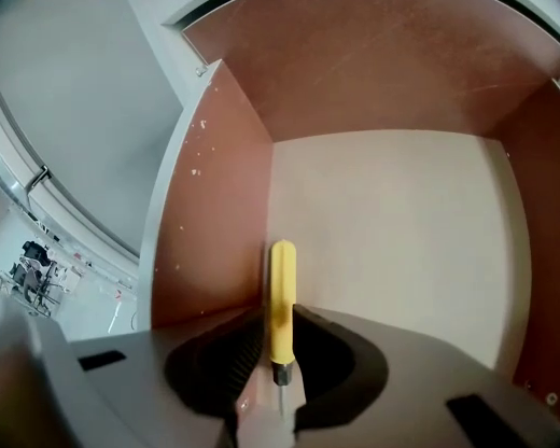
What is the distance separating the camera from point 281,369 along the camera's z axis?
10.1cm

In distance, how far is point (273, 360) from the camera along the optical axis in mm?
101

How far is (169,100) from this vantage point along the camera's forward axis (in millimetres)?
420

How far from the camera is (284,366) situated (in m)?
0.10

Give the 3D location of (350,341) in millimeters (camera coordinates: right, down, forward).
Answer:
(30, 50, 56)

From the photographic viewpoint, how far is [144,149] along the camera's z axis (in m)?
0.37

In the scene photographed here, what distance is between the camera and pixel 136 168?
35.2 cm

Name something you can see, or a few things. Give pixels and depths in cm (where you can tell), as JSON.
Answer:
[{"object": "open drawer", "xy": [395, 224]}, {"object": "yellow-handled screwdriver", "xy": [281, 301], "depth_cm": 10.5}]

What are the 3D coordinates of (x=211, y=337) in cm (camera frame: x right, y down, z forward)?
(-2.9, 4.9, 5.8)

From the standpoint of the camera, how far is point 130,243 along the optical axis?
0.34 metres

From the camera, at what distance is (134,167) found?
1.133 ft
